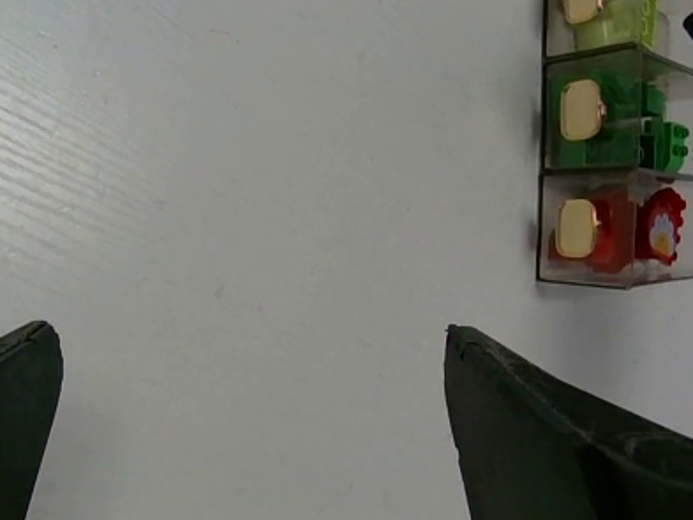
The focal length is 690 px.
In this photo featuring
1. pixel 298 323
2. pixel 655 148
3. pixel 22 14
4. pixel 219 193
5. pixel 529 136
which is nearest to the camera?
pixel 22 14

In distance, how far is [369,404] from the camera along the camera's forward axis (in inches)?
15.34

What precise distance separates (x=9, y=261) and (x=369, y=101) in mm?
211

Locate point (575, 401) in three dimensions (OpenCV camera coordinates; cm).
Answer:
(3.2, 2.0, 10.2)

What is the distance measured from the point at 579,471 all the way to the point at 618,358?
1.892 ft

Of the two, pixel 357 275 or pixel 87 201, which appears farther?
pixel 357 275

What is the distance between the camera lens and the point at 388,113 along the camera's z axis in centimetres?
39.0

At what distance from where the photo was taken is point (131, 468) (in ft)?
0.931

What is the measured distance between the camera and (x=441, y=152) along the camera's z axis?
16.83 inches

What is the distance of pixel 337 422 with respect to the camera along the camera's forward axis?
14.65 inches

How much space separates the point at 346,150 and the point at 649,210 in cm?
31.9

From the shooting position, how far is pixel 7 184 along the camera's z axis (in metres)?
0.242

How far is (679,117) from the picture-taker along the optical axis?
661 mm

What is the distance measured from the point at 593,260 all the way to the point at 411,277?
0.165 meters

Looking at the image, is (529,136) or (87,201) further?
(529,136)

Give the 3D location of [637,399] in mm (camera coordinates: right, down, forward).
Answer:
(261, 126, 653)

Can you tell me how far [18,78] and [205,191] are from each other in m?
0.092

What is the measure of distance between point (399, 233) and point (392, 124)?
2.43 inches

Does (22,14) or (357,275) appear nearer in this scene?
(22,14)

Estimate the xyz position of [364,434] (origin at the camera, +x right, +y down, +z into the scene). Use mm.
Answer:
(9, 97, 388)

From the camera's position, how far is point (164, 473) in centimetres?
29.6

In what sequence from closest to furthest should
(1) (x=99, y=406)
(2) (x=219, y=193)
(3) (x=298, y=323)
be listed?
(1) (x=99, y=406) < (2) (x=219, y=193) < (3) (x=298, y=323)

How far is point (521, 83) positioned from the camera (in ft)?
1.601
